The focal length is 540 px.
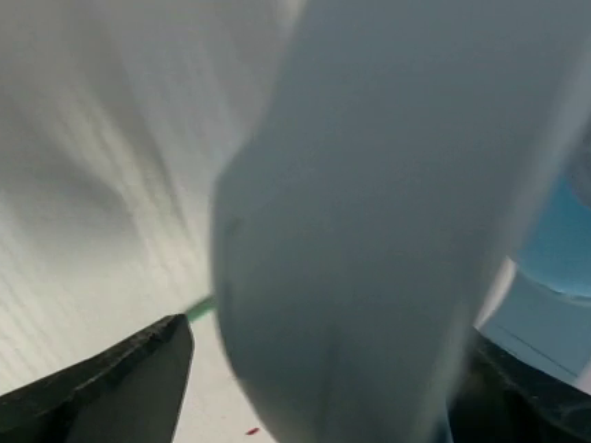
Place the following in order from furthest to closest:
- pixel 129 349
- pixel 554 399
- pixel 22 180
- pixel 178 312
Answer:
1. pixel 178 312
2. pixel 22 180
3. pixel 129 349
4. pixel 554 399

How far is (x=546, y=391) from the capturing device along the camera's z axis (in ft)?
0.28

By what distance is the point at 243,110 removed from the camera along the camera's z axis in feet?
0.50

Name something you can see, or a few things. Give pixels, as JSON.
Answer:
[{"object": "pale headband", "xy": [410, 206]}]

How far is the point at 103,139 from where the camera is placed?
14.0 cm

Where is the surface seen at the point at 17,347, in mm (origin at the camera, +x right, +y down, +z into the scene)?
(-85, 39, 166)

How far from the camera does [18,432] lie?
7.3cm

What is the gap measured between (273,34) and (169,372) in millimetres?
91

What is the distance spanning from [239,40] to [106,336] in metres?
0.10

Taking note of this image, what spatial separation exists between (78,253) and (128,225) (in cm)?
1.6

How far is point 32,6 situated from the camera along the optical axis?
11.7cm

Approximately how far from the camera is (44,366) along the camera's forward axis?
175 mm

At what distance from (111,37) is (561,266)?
16.9cm

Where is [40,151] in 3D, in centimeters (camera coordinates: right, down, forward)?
(-6.1, -1.7, 13.5)

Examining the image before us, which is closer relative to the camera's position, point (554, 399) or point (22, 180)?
point (554, 399)

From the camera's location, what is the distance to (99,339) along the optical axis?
0.589 ft

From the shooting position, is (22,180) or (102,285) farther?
(102,285)

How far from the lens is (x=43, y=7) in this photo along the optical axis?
0.12 meters
